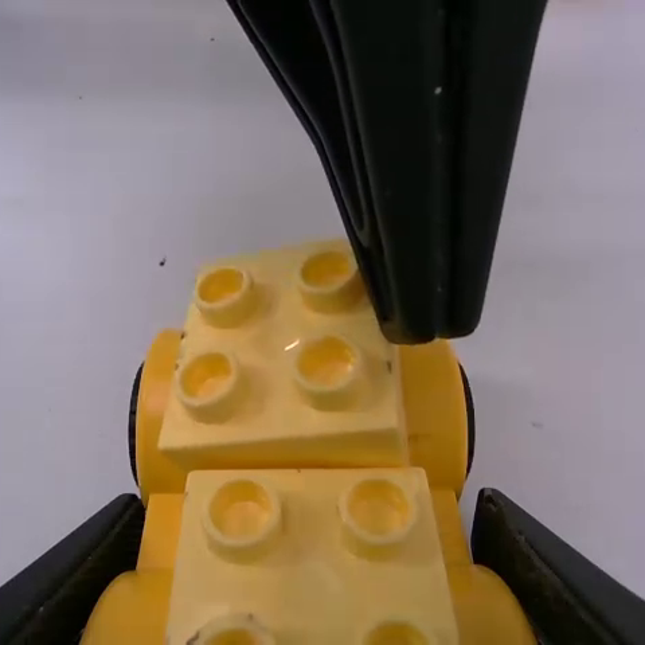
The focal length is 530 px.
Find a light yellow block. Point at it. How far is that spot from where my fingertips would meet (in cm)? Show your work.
Where the fingertips would meet: pixel (307, 521), depth ~ 9.5 cm
Light yellow block: pixel (294, 556), depth ~ 6.3 cm
Ahead = object depth - fingertip depth = 6.3 - 9.5 = -3.2 cm
Right of the fingertips ~ -0.2 cm
Down from the fingertips ~ -0.7 cm
Distance = sqrt(ahead**2 + right**2 + down**2) = sqrt((-3.2)**2 + (-0.2)**2 + (-0.7)**2) = 3.3 cm
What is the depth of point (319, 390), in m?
0.069
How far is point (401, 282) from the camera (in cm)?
6.1
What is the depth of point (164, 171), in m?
0.191
